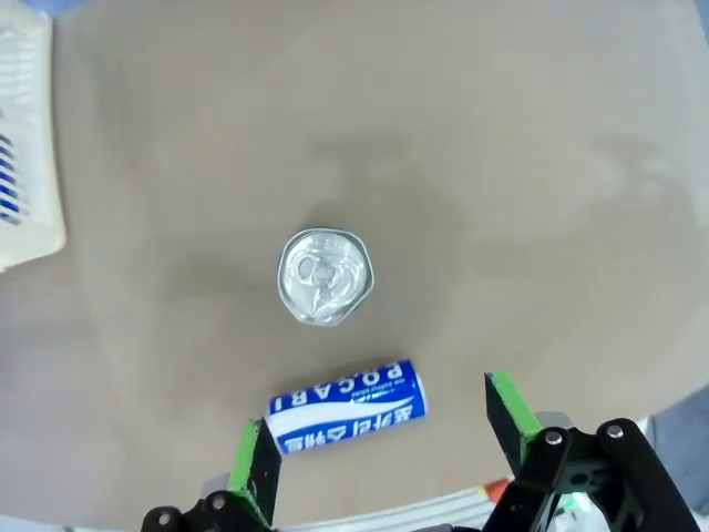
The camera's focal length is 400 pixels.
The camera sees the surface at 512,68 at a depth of 27.3 centimetres.
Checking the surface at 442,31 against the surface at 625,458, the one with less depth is the surface at 625,458.
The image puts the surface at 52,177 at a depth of 23.1 centimetres.
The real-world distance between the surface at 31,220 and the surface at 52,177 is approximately 3.6 centimetres.
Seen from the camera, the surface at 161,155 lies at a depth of 25.8 centimetres.
